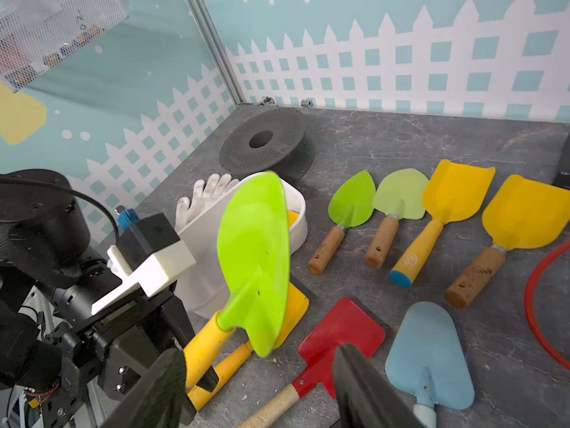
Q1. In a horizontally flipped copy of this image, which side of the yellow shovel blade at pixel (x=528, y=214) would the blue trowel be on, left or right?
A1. right

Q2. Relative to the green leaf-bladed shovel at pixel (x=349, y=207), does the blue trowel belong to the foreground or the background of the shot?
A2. the foreground

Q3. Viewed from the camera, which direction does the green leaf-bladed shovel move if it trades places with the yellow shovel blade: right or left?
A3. right

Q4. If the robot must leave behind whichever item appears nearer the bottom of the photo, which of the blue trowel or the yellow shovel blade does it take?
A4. the yellow shovel blade

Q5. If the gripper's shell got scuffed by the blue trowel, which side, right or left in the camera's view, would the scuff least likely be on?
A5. left

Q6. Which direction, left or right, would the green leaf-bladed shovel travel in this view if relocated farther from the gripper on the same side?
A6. right

